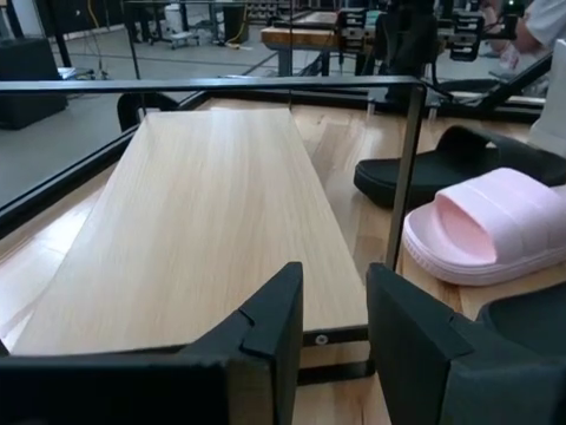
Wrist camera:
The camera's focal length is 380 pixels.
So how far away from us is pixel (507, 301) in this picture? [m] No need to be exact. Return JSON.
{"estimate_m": 0.24}

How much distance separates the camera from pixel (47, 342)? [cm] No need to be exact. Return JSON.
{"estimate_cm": 21}

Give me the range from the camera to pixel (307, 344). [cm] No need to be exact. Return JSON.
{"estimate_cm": 21}

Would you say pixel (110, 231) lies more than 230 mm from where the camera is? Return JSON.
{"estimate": true}

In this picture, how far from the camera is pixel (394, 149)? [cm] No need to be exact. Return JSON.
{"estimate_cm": 54}

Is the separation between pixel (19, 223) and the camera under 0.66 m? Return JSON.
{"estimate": true}

